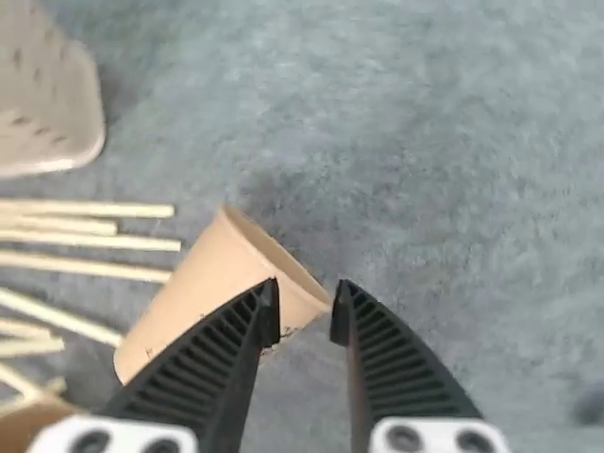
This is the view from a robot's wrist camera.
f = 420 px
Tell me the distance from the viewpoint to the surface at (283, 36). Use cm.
26.7 cm.
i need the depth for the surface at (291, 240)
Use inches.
9.8 in.
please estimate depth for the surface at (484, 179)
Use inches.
10.5 in.
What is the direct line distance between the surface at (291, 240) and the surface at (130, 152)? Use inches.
4.2 in.
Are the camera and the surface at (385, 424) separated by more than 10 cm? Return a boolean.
False
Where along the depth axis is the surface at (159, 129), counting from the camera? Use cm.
25.1 cm.
